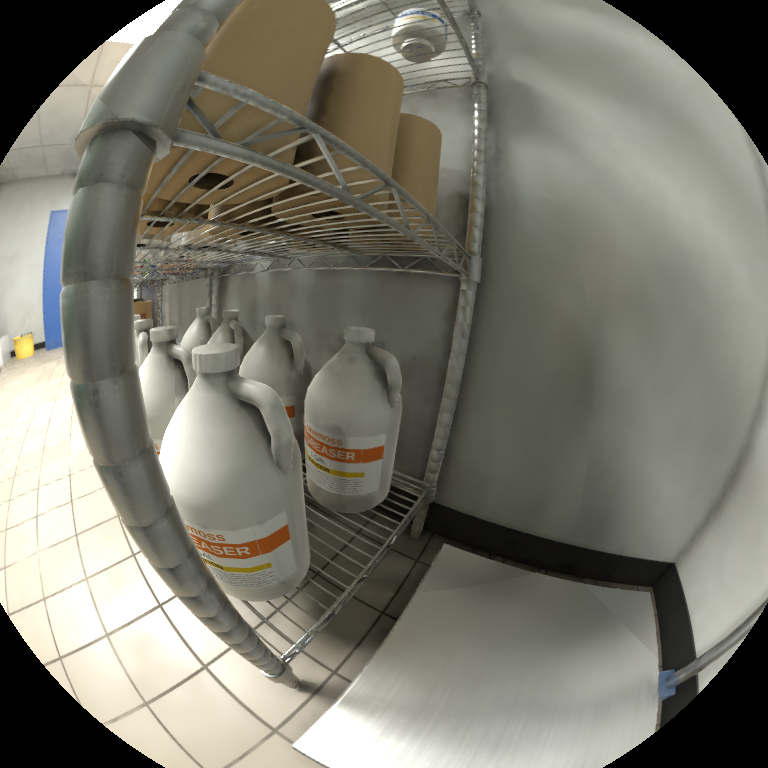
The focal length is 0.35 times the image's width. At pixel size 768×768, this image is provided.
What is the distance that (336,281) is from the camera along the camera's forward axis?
535 mm

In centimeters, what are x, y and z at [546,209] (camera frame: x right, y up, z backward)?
(26.1, 28.1, -30.7)

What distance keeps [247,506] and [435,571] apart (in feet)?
1.194

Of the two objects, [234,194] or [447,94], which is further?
[447,94]

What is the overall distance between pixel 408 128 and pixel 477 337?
1.136 feet

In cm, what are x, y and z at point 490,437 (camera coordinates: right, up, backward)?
(19.2, -9.6, -44.8)

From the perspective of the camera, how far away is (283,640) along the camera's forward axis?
26.6 cm

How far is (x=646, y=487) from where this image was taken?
297 mm

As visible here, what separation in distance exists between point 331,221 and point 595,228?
39.8cm

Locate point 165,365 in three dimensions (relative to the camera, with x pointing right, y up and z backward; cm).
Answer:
(-28.8, 2.4, -26.8)

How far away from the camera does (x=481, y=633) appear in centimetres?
25.4

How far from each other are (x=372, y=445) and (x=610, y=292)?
1.436 ft

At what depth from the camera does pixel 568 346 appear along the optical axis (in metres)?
0.348

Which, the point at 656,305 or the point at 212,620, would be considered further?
the point at 656,305

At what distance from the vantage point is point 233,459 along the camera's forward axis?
0.173m

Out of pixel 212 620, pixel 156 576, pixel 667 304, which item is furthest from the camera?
pixel 156 576

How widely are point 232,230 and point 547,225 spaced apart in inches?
18.38

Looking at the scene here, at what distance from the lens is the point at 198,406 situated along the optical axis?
0.175 meters

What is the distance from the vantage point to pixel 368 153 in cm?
17.5

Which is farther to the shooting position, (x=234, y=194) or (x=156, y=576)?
(x=156, y=576)

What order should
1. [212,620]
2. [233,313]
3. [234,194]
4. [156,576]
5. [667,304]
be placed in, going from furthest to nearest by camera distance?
[233,313] → [156,576] → [667,304] → [234,194] → [212,620]

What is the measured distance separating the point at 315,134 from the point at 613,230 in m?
0.451

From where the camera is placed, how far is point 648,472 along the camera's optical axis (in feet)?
0.966
